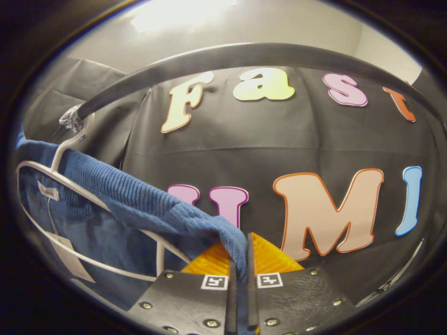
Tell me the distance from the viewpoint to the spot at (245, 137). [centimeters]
approximately 45.4 centimeters
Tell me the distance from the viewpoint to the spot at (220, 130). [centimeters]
approximately 49.8 centimeters
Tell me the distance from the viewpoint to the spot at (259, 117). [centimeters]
approximately 46.3 centimeters
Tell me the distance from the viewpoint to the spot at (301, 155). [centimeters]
approximately 37.0 centimeters
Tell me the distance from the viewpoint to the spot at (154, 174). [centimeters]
approximately 56.2 centimeters
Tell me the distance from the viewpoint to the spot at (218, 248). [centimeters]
approximately 11.0 centimeters
